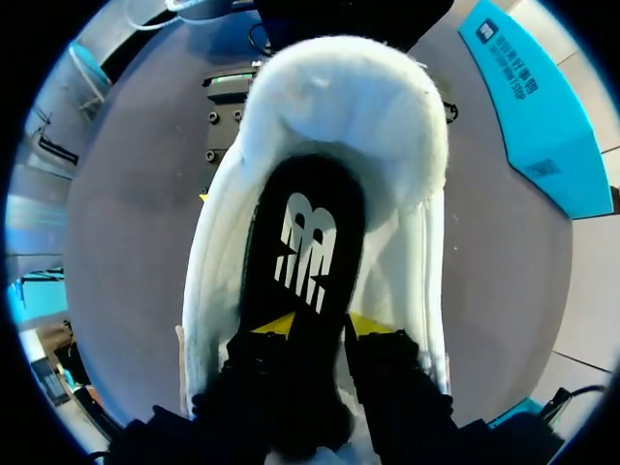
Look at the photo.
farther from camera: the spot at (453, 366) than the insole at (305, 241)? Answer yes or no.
Yes
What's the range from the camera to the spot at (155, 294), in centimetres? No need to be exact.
Around 13cm
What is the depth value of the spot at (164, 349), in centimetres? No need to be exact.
Around 13cm
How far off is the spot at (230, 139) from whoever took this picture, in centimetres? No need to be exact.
Around 8cm
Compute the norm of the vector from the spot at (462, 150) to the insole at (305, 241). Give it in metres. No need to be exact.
Around 0.18m
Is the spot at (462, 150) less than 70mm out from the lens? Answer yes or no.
No
